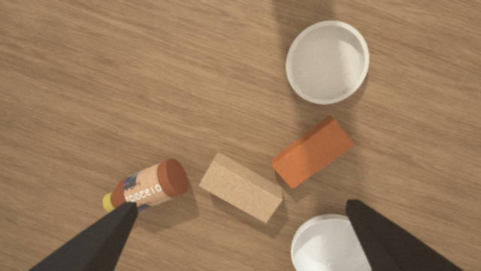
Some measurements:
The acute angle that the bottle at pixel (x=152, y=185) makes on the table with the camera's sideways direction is 25°.
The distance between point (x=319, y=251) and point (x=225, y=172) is 19.9 centimetres.
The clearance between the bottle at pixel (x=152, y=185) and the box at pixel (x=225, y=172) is 2.6 centimetres.
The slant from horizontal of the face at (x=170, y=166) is 90°.
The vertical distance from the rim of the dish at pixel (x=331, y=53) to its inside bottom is 1.2 centimetres.
